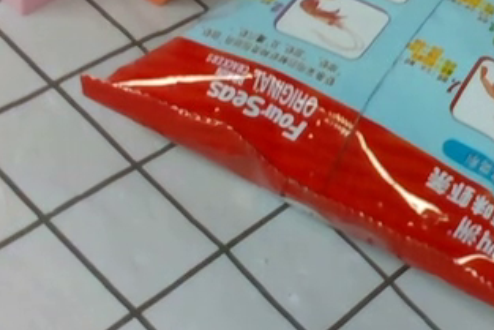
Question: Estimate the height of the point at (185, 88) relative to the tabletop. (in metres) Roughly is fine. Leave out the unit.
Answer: 0.04

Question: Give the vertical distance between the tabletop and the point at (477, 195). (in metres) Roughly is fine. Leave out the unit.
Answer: 0.05

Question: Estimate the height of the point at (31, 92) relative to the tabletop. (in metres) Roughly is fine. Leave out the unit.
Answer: 0.00

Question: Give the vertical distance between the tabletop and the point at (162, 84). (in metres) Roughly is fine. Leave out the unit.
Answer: 0.04

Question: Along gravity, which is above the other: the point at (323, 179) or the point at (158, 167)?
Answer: point at (323, 179)

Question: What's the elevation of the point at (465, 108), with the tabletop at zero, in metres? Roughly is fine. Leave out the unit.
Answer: 0.06

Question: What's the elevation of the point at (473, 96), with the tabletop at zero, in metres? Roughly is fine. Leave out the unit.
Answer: 0.06

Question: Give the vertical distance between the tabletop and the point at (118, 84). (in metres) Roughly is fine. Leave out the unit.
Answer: 0.03

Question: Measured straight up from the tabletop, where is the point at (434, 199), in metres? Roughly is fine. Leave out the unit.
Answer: 0.05

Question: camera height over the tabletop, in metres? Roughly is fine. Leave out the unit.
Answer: 0.29

